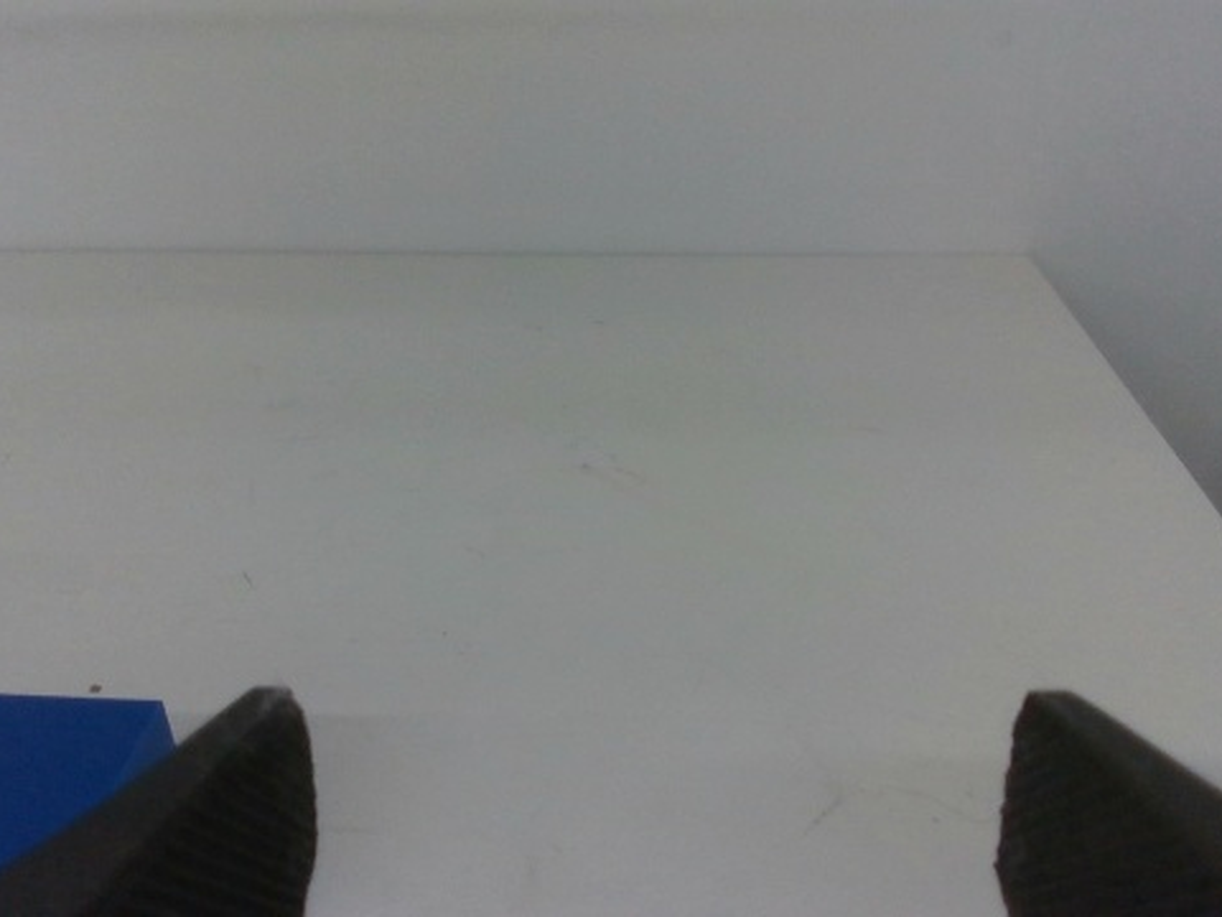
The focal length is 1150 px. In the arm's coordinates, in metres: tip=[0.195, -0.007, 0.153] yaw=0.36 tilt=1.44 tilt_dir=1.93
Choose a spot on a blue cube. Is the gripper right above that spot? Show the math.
Blue cube: at (6, 796)
Going straight down, the gripper lands: below the picture
Error right in the picture ~ -0.131 m
Error up in the picture ~ 0.090 m
Picture right, in the arm's axes = (cos(yaw), sin(yaw)) = (cos(0.36), sin(0.36)) = (0.936, 0.352)
Picture up, in the arm's axes = (-sin(yaw), cos(yaw)) = (-0.352, 0.936)
Move = error right * picture right + error up * picture up = -0.131 * (0.936, 0.352) + 0.090 * (-0.352, 0.936) = (-0.154, 0.038) m
Goal = tip + move = (0.195, -0.007) + (-0.154, 0.038) = (0.041, 0.031) m
Length of the move = sqrt((-0.154)**2 + 0.038**2) = 0.159 m
Lined up (within 0.02 m)? 0.159 >= 0.02, so no
